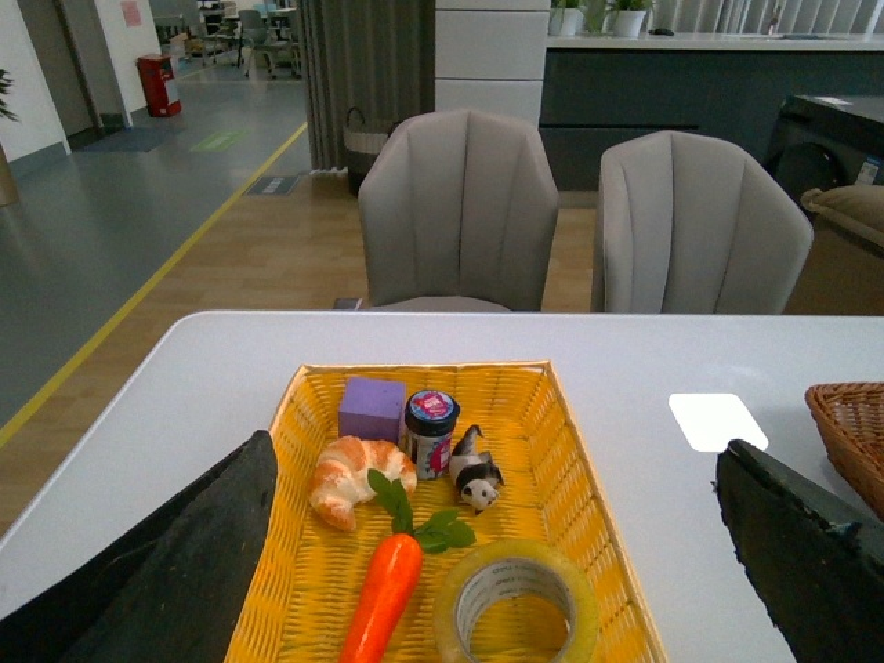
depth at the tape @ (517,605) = 427 mm
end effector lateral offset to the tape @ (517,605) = 51 mm to the right
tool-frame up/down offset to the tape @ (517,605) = 324 mm down
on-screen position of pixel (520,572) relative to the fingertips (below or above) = below
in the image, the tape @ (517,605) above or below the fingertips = below
